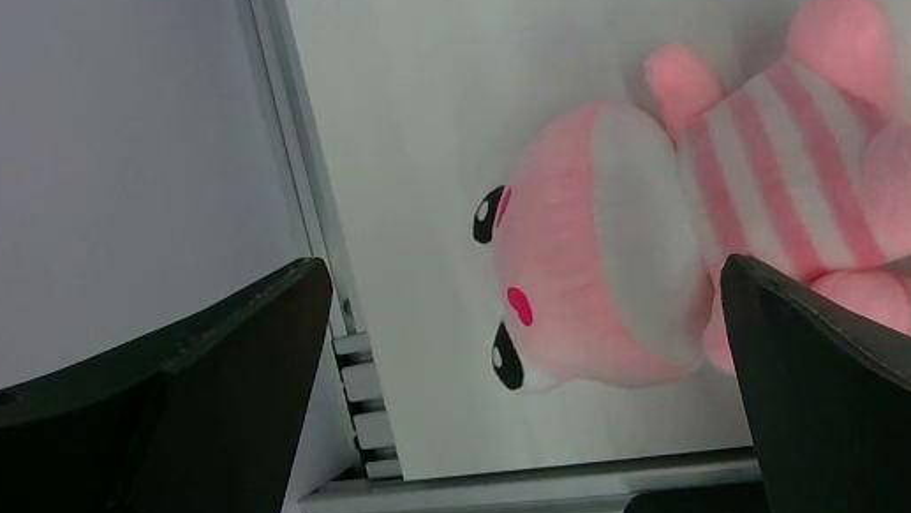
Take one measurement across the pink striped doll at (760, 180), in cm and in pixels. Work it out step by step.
Physical size ≈ 15.3 cm
Edge pixels: (502, 294), (902, 118)
Apparent size = sqrt((902 - 502)^2 + (294 - 118)^2) = 437 px
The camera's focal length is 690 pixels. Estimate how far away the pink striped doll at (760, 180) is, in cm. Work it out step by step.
Distance = focal length * physical size / apparent size = 690 * 15.3 / 437 = 24.2 cm
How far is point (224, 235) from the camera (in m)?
0.427
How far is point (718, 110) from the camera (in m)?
0.258
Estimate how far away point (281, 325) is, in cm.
12.1
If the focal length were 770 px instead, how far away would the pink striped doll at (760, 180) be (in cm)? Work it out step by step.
Distance = focal length * physical size / apparent size = 770 * 15.3 / 437 = 27.0 cm
